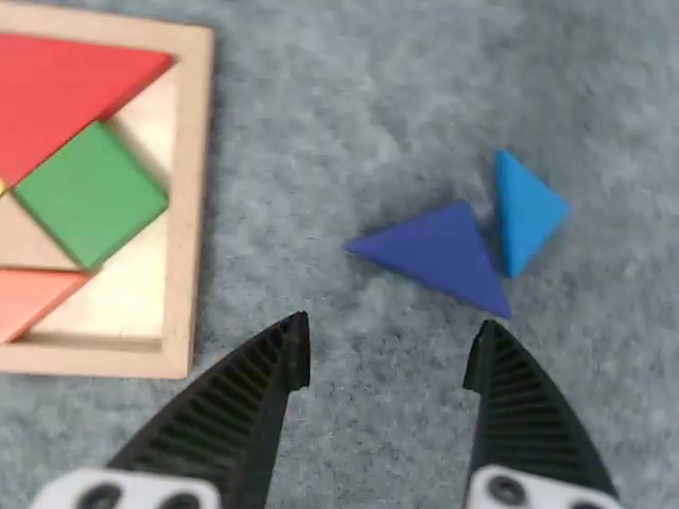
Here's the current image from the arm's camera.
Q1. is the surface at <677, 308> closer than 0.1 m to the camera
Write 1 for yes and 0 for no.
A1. 0

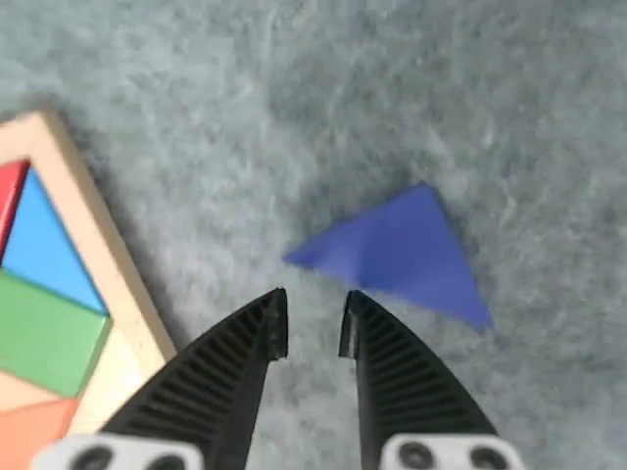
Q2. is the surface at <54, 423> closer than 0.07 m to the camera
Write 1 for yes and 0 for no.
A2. 0

